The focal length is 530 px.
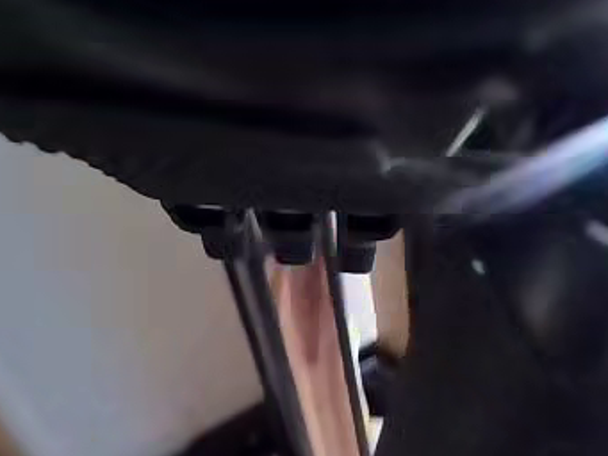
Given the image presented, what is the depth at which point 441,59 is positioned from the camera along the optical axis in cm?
4.5

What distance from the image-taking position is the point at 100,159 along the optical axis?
65mm

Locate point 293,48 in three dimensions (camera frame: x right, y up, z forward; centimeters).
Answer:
(-0.1, 1.4, 4.5)

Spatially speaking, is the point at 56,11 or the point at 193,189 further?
the point at 193,189

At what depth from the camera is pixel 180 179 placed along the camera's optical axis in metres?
0.065

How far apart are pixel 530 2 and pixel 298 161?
2.4 centimetres

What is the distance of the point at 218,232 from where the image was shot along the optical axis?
0.135m

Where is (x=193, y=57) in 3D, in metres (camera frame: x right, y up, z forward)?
(-0.009, 0.013, 0.047)

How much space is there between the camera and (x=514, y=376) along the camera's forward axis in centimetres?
5.4

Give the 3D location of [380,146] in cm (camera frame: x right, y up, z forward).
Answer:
(0.7, 0.7, 5.2)

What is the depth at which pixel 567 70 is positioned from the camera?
45 millimetres

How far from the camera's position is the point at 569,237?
5.3cm

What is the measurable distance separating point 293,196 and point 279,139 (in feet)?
0.050

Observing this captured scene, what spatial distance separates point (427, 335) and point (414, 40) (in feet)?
0.111

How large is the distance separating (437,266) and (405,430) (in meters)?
0.023

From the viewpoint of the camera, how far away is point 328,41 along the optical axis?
0.045 meters

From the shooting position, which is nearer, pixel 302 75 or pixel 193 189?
pixel 302 75

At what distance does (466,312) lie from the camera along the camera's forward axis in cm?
5.8
